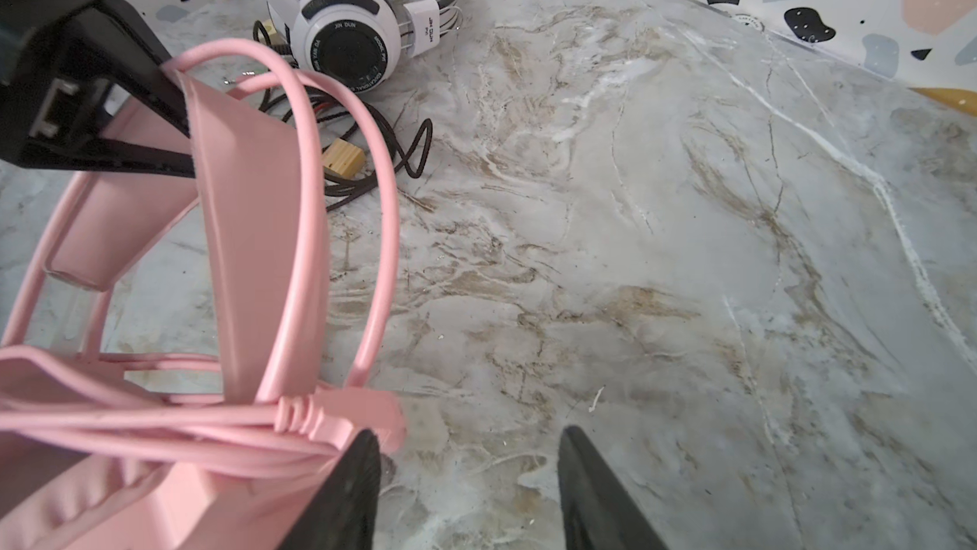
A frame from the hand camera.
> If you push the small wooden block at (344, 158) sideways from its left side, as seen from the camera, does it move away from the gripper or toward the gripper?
toward the gripper
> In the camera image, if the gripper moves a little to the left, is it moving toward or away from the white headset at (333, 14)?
toward
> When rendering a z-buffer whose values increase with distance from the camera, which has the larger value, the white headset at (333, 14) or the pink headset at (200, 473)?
the white headset
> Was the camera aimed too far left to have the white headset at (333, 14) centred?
no
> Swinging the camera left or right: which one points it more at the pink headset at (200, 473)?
left
